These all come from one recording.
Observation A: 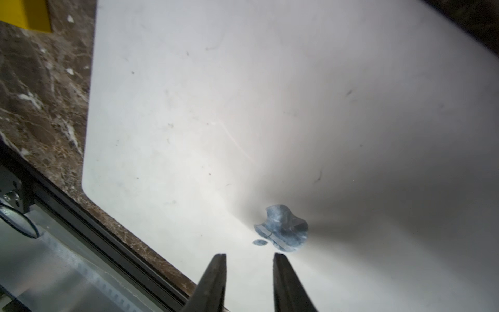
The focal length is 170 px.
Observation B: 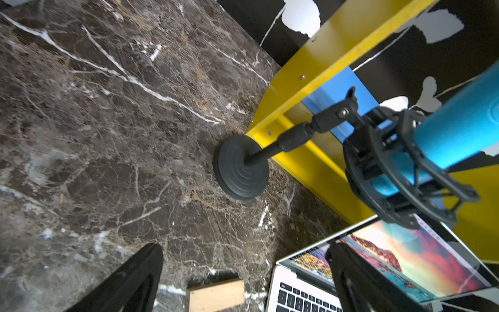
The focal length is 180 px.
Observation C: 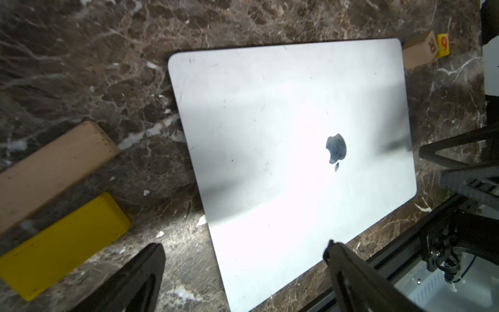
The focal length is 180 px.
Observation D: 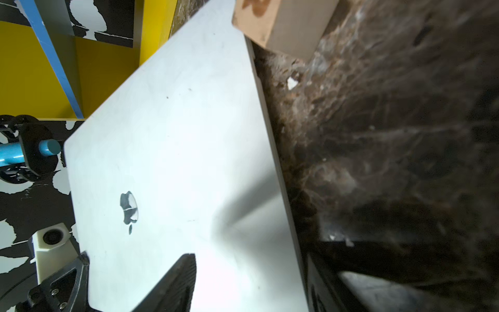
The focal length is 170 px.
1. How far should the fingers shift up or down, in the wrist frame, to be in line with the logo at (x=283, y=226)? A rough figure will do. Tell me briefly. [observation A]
Roughly 6 mm up.
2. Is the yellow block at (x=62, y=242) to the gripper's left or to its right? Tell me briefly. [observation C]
Left, as far as I can tell.
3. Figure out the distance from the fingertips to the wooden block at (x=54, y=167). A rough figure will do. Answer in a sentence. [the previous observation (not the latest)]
Distance is 123 mm.
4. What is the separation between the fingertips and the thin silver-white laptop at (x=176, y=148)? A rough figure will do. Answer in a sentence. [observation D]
Distance is 86 mm.
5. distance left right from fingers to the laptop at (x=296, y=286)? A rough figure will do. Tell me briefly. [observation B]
88 mm right to line up with the laptop at (x=296, y=286).
